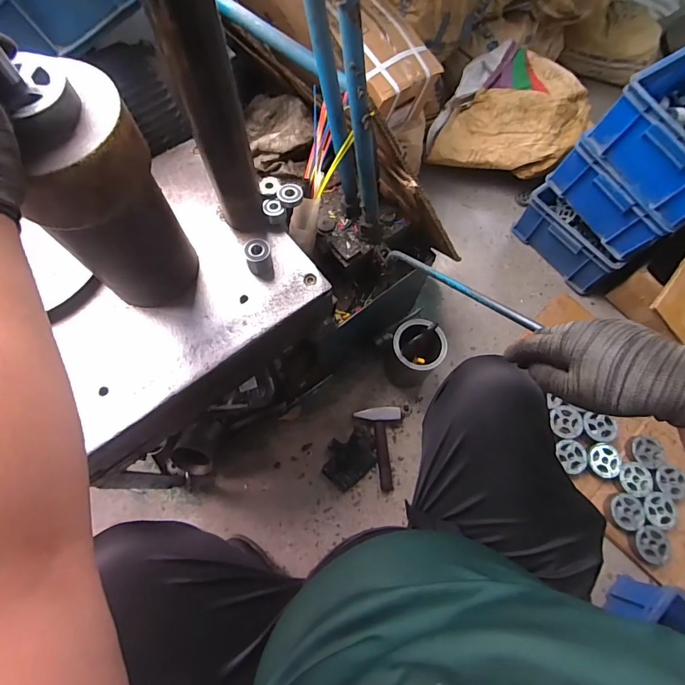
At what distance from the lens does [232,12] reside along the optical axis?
2.007 ft

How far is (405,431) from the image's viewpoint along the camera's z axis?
95.8 cm

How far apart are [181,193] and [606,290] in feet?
3.66

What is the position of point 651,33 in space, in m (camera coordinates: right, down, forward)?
(1.042, -1.043, 1.300)

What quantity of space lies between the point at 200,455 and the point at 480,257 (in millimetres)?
937

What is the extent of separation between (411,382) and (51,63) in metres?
0.87

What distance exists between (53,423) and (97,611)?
0.12 metres

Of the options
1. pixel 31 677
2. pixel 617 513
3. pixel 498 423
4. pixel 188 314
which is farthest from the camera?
pixel 617 513

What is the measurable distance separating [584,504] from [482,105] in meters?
1.18

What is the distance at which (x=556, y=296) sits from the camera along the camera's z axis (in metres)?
1.10

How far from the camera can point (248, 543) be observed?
865 mm

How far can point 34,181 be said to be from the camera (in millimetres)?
332

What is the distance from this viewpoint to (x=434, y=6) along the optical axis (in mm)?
997

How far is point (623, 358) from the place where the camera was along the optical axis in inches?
12.38

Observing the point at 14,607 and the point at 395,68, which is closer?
the point at 14,607

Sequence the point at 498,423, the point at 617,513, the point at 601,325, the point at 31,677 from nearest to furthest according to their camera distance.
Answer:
the point at 31,677, the point at 601,325, the point at 498,423, the point at 617,513

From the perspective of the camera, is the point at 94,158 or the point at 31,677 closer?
the point at 31,677

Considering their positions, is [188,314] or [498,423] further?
[188,314]

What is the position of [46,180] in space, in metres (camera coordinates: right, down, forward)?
(-0.257, -0.140, 0.336)

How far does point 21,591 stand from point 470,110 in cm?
143.6

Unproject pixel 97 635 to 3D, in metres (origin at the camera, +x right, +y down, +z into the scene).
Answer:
(-0.139, 0.167, 0.217)

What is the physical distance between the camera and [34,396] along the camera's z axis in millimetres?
241

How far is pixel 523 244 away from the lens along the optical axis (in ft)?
3.87
